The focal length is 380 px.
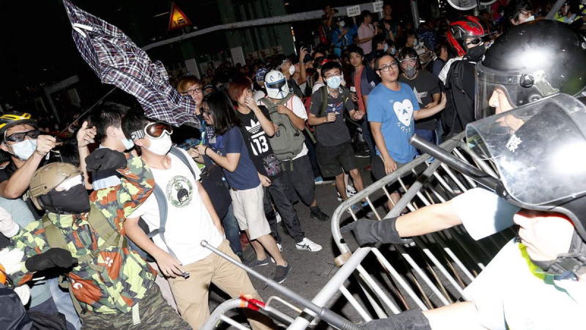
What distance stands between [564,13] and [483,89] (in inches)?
310

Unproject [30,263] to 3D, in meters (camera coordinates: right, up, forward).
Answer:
(-1.63, -0.61, 2.36)

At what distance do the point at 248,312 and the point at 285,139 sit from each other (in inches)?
102

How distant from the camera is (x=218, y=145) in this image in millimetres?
4430

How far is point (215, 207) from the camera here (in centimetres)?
439

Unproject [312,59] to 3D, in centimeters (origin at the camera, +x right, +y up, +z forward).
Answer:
(45, 247, 891)

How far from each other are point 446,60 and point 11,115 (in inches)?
261

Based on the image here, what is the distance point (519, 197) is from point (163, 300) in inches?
103

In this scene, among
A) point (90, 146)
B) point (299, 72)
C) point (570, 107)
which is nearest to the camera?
point (570, 107)

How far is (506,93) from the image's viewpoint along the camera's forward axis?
2201 millimetres

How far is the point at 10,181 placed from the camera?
343cm

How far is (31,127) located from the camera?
3.68 m

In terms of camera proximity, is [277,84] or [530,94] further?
[277,84]

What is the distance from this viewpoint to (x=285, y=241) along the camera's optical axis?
5.70 m

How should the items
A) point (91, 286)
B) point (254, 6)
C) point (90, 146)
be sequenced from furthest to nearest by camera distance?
point (254, 6), point (90, 146), point (91, 286)

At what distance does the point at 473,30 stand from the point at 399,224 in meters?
3.77

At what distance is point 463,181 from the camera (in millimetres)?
4711

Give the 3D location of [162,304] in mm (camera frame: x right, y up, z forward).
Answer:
(-1019, -1089, 2951)

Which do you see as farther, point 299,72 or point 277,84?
point 299,72

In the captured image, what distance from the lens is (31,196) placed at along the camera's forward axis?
2.64m

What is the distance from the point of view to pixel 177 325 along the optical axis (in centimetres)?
294

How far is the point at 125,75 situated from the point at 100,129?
1.83ft

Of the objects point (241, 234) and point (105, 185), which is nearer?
point (105, 185)
